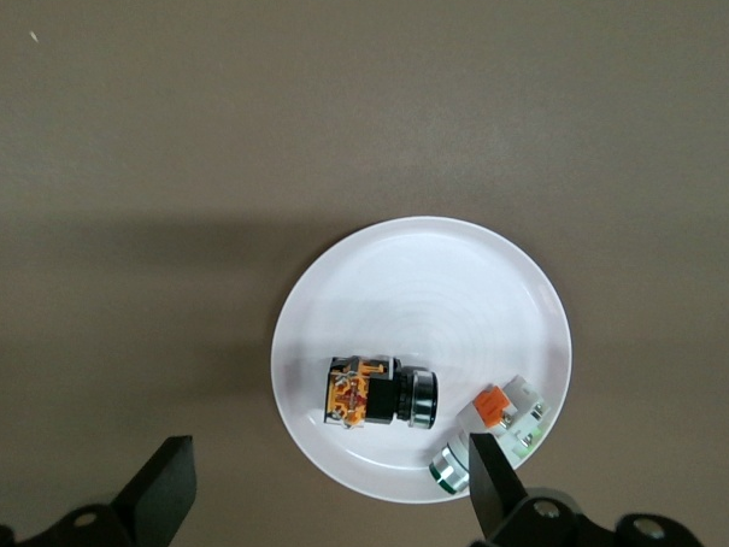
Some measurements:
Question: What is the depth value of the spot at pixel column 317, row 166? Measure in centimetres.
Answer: I'd say 28.3 centimetres.

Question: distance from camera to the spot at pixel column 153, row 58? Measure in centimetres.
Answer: I'd estimate 27.0 centimetres.

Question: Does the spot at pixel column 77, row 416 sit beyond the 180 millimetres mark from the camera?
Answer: yes

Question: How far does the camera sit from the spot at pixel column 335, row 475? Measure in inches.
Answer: I'd say 11.7 inches.

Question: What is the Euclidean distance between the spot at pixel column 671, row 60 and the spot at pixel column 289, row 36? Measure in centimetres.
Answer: I get 22.9 centimetres.

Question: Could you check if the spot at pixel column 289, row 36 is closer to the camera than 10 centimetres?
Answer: no

